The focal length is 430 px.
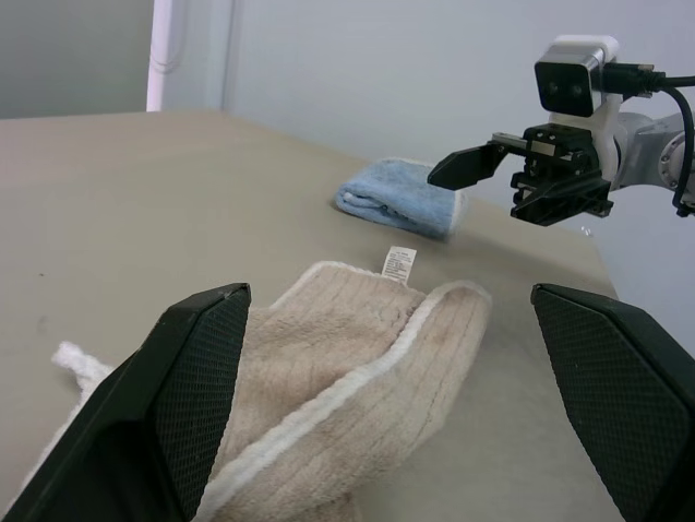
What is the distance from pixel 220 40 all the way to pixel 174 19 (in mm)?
102

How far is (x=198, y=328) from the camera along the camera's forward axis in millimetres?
73

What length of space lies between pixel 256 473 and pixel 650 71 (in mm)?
335

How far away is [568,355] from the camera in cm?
8.7

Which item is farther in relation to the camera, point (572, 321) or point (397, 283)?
point (397, 283)

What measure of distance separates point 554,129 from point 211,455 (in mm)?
331

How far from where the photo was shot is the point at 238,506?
0.541 ft

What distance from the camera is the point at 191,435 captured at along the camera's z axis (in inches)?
2.73

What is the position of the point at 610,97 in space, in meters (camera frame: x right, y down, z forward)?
(0.187, -0.116, 0.302)

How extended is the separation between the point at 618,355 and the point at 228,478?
157 millimetres

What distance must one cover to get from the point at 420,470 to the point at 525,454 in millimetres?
70

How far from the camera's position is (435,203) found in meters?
0.500

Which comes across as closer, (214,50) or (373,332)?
(373,332)

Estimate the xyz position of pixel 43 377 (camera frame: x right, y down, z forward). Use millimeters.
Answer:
(-155, 59, 216)

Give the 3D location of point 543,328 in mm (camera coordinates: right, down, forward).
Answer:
(46, 16, 99)

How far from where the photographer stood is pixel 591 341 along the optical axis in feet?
0.258

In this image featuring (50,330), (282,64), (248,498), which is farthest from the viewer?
(282,64)

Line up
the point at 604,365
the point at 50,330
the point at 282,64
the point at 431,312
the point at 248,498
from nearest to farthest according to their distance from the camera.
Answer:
the point at 604,365 < the point at 248,498 < the point at 50,330 < the point at 431,312 < the point at 282,64

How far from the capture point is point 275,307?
1.013ft

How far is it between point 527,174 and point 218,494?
0.986ft

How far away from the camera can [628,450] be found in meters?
0.068

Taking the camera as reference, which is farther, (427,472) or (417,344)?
(417,344)

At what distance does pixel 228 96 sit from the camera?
949 mm
